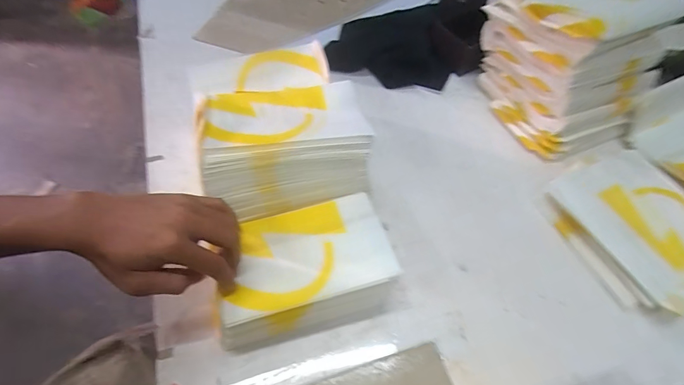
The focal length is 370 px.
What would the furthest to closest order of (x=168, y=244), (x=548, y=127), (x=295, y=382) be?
(x=548, y=127) > (x=295, y=382) > (x=168, y=244)

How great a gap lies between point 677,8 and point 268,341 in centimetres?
64.2

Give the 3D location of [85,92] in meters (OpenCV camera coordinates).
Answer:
(-1.022, -0.397, 1.460)

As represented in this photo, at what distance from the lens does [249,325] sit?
1.129ft

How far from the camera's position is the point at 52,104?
1.437 m

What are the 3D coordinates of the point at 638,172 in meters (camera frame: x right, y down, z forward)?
(0.424, -0.028, 0.523)

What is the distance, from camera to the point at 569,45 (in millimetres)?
473

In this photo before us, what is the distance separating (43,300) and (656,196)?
4.690 feet

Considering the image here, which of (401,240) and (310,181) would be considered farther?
(401,240)

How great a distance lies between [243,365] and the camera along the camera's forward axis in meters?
0.380

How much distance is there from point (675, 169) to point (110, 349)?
0.797 m

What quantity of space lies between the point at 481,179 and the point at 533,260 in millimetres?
133

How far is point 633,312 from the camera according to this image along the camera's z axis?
430 millimetres

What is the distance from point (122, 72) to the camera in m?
1.527

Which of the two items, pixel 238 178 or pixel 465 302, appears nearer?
pixel 238 178

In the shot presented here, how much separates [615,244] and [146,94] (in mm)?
722

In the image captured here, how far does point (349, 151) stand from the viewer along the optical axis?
39.3 centimetres

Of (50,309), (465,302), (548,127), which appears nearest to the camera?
(465,302)

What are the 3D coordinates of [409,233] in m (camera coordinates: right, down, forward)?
(0.090, 0.054, 0.487)

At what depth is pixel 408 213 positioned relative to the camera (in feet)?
1.657

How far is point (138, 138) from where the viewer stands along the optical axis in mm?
1374

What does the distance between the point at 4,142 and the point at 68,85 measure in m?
0.313
